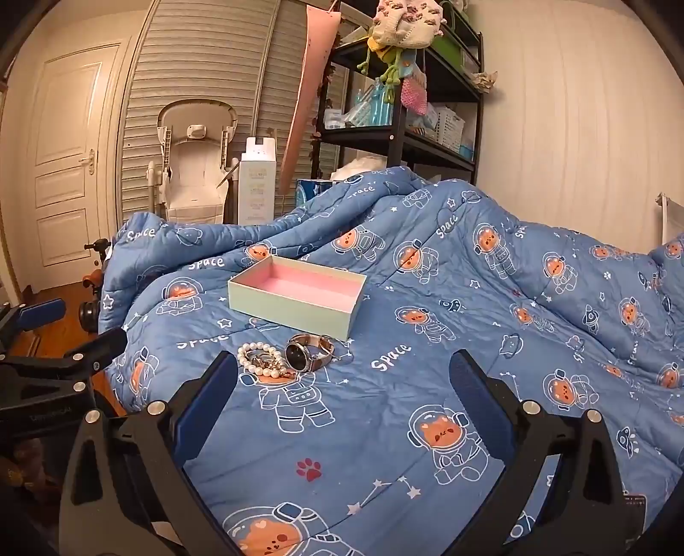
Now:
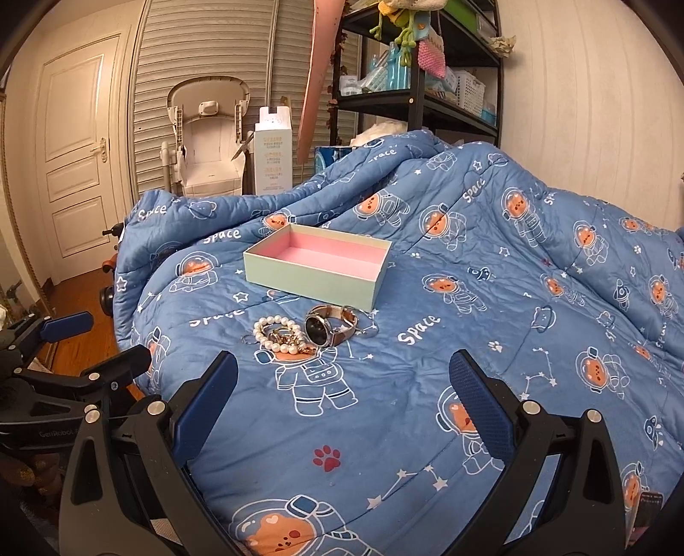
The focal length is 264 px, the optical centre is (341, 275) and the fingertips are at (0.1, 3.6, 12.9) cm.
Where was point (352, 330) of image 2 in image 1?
[329, 357]
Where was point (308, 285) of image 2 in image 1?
[288, 315]
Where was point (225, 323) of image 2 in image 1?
[210, 347]
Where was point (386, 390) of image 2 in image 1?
[361, 411]
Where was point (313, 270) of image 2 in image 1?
[292, 301]
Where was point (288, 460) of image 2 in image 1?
[274, 471]
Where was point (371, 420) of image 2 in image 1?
[348, 437]
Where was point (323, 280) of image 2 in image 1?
[302, 311]
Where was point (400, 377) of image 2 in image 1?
[374, 400]
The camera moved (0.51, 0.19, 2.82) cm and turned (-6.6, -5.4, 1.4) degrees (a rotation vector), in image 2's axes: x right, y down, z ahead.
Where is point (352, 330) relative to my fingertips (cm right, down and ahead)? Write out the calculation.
In image 1: (329, 357)
Lens distortion: small
With the camera's turn undone = (329, 357) rotated by (6.6, 5.4, -1.4) degrees = (355, 325)
Parallax in y = 325 - 330 = -5 px, too small to triangulate
Estimated depth ~ 30.7 cm
Right of the camera = (x - centre x) * depth / focal length = (352 - 341) * 30.7 / 264 = 1.3 cm
Down from the camera = (y - centre y) * depth / focal length = (330 - 275) * 30.7 / 264 = 6.4 cm
Offset = (right, down, depth) - fingertips = (1.3, 6.4, 30.7) - (0.1, 3.6, 12.9) = (1.2, 2.8, 17.8) cm
If I closed now, would that point be between the fingertips? no
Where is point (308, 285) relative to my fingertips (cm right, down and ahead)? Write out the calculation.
In image 1: (288, 315)
Lens distortion: small
With the camera's turn undone = (288, 315) rotated by (6.6, 5.4, -1.4) degrees = (315, 285)
Parallax in x = 315 - 308 = 7 px, too small to triangulate
Estimated depth ~ 36.0 cm
Right of the camera = (x - centre x) * depth / focal length = (308 - 341) * 36.0 / 264 = -4.5 cm
Down from the camera = (y - centre y) * depth / focal length = (285 - 275) * 36.0 / 264 = 1.4 cm
Offset = (right, down, depth) - fingertips = (-4.5, 1.4, 36.0) - (0.1, 3.6, 12.9) = (-4.6, -2.2, 23.1) cm
If I closed now, would that point be between the fingertips? no
